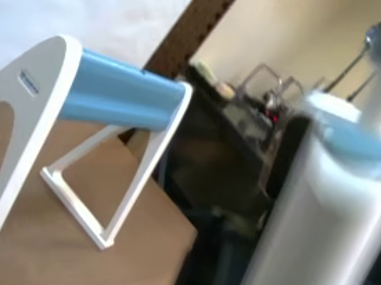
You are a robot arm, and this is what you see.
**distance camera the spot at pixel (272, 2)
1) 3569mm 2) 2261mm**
2) 2261mm

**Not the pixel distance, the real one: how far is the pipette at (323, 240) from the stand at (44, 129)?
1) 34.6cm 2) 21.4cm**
1) 34.6cm

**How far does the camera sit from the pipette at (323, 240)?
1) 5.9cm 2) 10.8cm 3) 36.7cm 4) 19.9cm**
2) 10.8cm

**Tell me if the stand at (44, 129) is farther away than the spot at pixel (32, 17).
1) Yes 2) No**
2) No

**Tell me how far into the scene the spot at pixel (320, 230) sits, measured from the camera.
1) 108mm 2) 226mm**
1) 108mm

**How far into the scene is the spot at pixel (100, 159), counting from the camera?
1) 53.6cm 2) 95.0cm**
2) 95.0cm

